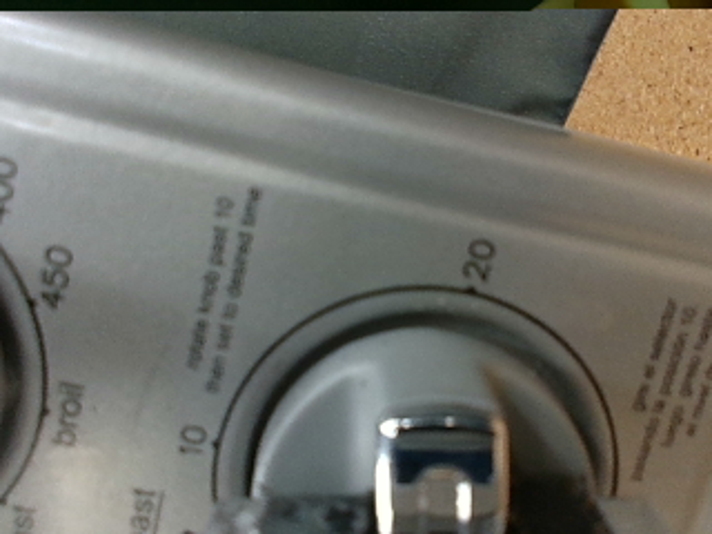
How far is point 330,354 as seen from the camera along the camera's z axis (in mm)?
70

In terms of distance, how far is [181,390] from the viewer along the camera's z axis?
0.070 metres

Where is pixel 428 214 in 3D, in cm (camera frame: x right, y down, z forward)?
(0.6, -0.5, 6.7)

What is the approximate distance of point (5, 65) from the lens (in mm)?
64

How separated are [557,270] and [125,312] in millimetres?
43

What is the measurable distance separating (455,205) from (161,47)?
3.2cm

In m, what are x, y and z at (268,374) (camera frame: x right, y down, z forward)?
(-0.010, 0.011, 0.070)

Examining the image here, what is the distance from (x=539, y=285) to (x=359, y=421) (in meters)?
0.023

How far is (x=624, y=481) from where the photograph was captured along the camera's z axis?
0.075 metres

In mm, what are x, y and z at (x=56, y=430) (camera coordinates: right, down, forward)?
(-32, 17, 70)

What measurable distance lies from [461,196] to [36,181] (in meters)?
0.041

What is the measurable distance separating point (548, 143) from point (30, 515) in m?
0.066

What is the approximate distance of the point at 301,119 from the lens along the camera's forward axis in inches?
2.57

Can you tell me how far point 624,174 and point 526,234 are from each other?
1.2 cm

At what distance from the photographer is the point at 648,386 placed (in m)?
0.072

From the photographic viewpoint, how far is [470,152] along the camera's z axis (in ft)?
0.219

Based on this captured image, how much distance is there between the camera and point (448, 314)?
7.0cm

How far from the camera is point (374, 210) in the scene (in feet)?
0.219
